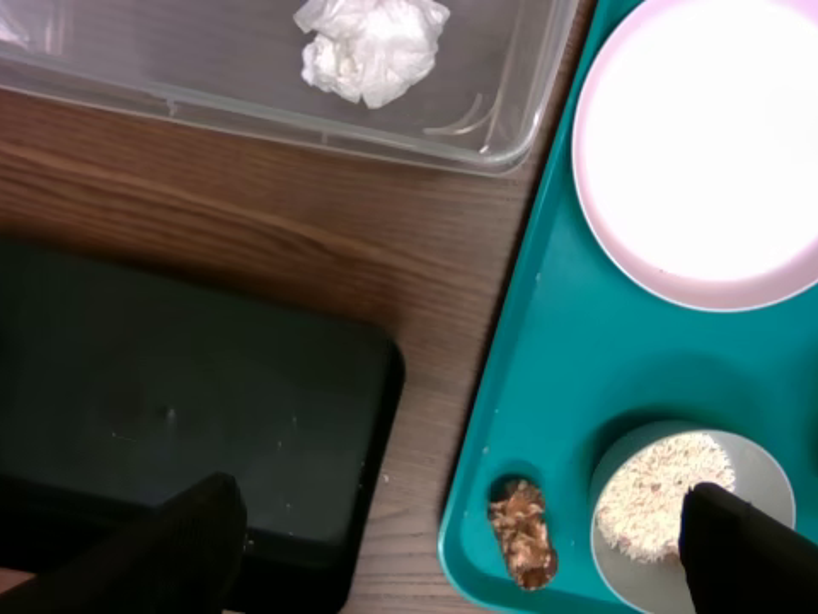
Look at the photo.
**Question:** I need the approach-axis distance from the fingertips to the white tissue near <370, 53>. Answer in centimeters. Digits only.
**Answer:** 23.1

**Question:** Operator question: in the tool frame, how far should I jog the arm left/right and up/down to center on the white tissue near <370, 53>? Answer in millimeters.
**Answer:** 47 to the left, 65 up

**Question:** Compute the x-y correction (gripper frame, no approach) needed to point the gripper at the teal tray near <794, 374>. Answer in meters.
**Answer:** 0.213 to the right, 0.122 down

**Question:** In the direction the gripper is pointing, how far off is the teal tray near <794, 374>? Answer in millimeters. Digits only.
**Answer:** 230

